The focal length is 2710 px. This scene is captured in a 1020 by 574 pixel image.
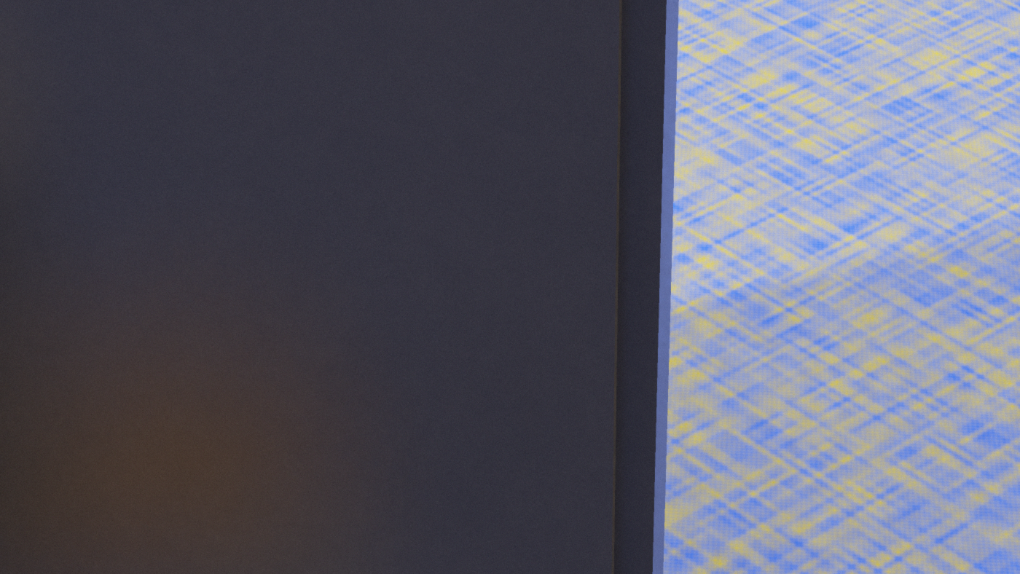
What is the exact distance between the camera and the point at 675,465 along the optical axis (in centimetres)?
103.6

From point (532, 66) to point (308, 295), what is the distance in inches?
2.41

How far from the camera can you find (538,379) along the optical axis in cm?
48.0

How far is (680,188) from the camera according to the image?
1.202m

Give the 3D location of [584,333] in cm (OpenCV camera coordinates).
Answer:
(1.3, 0.8, 47.4)

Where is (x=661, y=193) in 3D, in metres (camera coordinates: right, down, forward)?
(0.026, -0.016, 0.474)

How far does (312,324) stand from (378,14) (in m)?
0.063

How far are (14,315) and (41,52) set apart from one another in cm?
5.4

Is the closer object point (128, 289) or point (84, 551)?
point (128, 289)

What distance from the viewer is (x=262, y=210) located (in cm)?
46.4

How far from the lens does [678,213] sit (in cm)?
118.5

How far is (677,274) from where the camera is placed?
1.145 m

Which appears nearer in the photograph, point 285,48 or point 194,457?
point 285,48

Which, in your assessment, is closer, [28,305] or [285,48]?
[285,48]

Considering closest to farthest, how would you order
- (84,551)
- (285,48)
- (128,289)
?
1. (285,48)
2. (128,289)
3. (84,551)

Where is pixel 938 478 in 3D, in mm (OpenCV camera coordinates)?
(162, 73, 1028)

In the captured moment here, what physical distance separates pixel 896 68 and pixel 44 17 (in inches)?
34.81

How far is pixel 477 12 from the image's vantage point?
1.443 feet

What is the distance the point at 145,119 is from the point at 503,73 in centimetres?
6.1

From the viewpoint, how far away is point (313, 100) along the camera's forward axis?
0.451 meters

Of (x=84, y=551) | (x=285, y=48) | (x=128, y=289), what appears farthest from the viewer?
(x=84, y=551)

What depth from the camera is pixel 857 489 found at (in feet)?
3.358

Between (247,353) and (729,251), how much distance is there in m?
0.693
